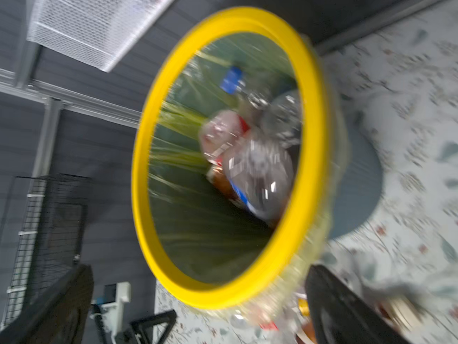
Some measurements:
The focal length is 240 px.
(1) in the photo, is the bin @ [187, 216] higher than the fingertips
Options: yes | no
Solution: yes
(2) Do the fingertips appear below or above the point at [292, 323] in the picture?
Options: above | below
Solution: above
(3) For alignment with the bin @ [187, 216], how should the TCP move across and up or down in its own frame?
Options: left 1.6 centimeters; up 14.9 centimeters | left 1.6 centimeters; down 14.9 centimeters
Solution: left 1.6 centimeters; down 14.9 centimeters
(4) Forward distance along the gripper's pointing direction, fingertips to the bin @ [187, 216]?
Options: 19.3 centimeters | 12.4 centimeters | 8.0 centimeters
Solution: 19.3 centimeters
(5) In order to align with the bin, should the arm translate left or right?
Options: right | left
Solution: left
